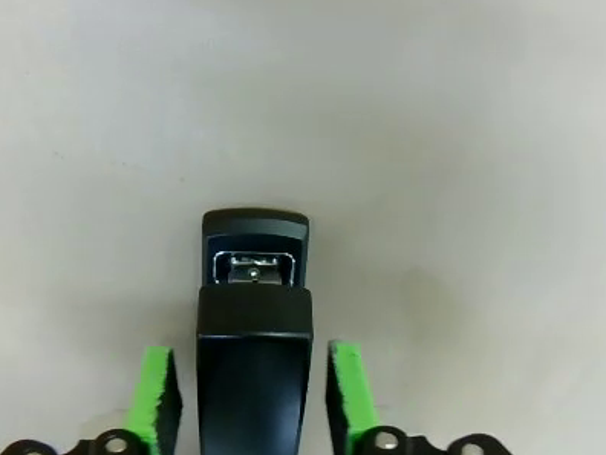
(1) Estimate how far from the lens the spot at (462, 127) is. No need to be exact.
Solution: 0.16 metres
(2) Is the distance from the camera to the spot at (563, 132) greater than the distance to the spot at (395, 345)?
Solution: No
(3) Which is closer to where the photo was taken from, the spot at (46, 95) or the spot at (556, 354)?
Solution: The spot at (46, 95)
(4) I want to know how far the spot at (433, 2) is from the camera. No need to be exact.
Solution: 0.15 metres
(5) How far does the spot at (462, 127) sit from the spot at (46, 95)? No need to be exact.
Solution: 0.13 metres
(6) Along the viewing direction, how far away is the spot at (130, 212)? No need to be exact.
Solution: 0.17 metres
